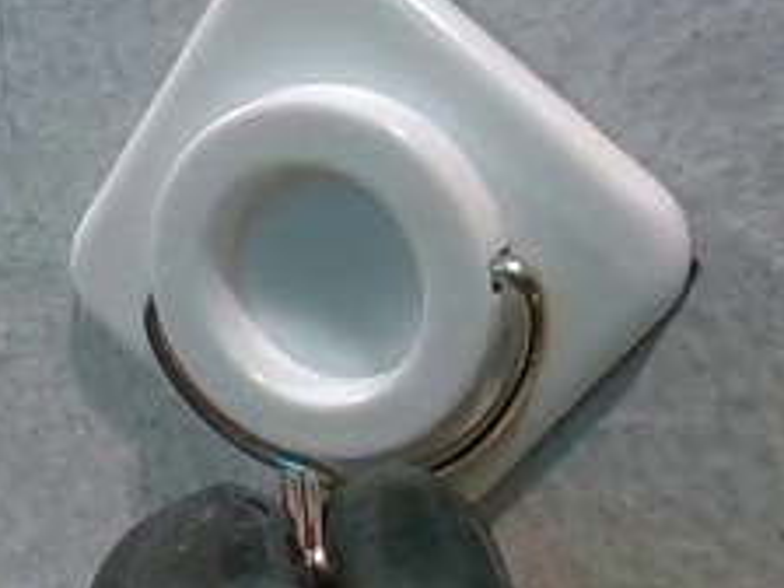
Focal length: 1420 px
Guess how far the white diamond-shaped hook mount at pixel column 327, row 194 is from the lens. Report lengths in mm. Around 106 millimeters
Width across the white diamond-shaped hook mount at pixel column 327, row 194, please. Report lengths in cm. Around 4.1 centimeters
